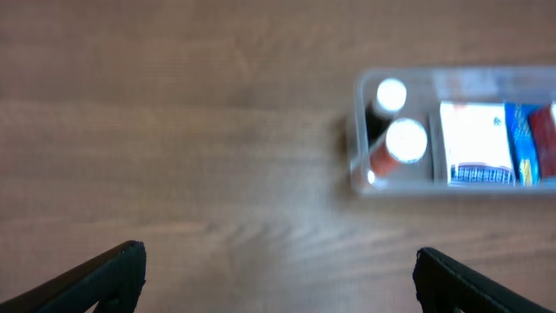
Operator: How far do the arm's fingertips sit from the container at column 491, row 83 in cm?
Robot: The container at column 491, row 83 lies roughly 36.0 centimetres from the fingertips.
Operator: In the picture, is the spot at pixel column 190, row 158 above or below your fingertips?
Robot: In the picture, the spot at pixel column 190, row 158 is above the fingertips.
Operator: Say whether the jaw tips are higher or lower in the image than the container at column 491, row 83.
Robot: In the image, the jaw tips appear lower than the container at column 491, row 83.
